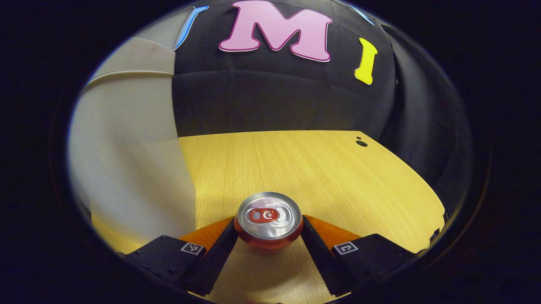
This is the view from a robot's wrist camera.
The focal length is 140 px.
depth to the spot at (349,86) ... 40 centimeters
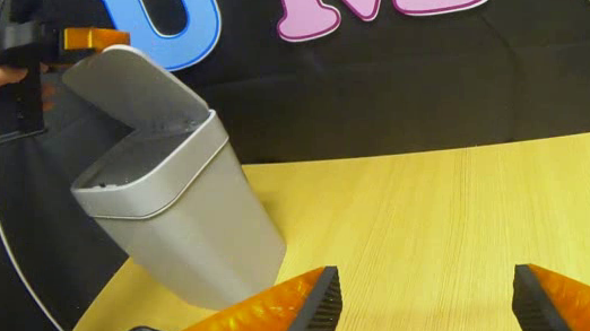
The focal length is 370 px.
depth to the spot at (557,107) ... 56 centimeters
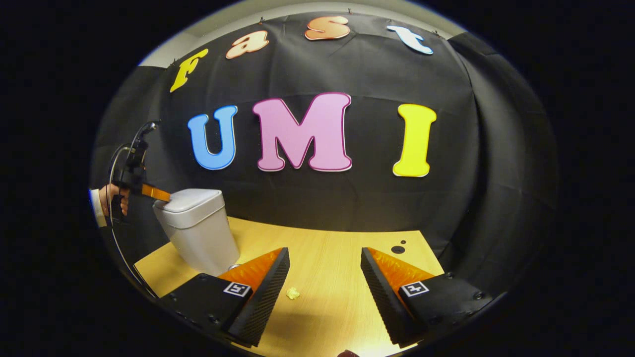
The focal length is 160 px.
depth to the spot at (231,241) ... 42 centimeters
